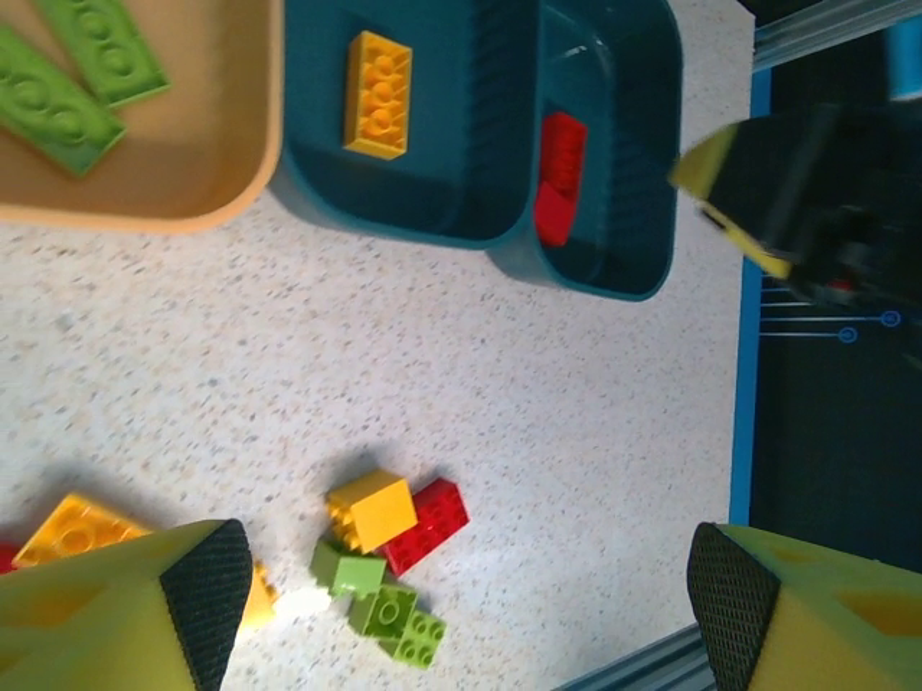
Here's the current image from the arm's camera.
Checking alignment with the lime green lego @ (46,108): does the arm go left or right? Left.
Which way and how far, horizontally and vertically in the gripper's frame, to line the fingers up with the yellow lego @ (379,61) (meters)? 0.055 m to the left and 0.073 m up.
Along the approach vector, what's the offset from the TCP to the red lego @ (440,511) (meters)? Around 0.209 m.
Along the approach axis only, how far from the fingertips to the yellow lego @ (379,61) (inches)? Around 11.8 in.
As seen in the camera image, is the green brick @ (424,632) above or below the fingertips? Below.
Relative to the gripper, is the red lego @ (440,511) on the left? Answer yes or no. Yes.
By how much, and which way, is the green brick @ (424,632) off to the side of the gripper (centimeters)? 2.8 cm to the left.
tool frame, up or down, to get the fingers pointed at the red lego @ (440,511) Down.
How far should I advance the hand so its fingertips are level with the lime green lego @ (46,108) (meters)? Around 0.188 m.
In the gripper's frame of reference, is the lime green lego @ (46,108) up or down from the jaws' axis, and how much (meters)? 0.055 m up.
